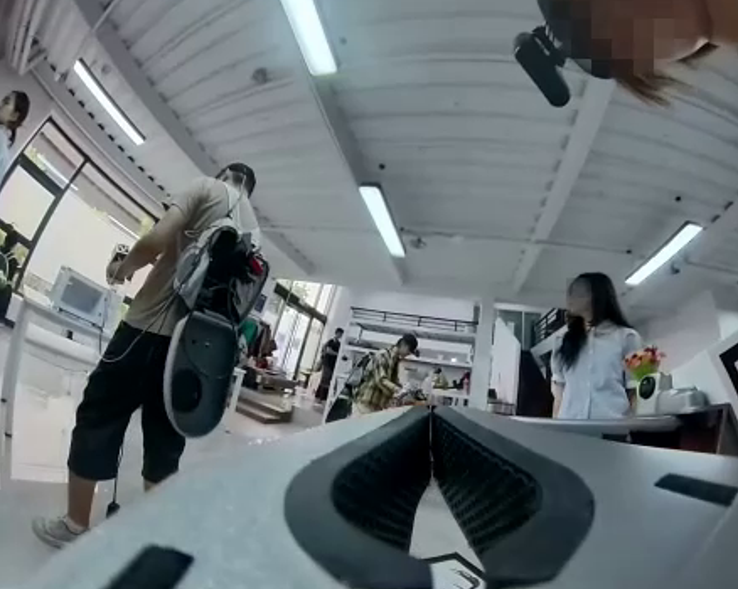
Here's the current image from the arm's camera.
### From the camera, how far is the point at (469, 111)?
153 centimeters

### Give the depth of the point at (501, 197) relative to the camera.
220 centimeters

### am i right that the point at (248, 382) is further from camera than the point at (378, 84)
yes

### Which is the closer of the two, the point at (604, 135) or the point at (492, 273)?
the point at (604, 135)

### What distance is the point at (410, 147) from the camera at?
201 centimeters

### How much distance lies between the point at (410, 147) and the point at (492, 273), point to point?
243 centimeters

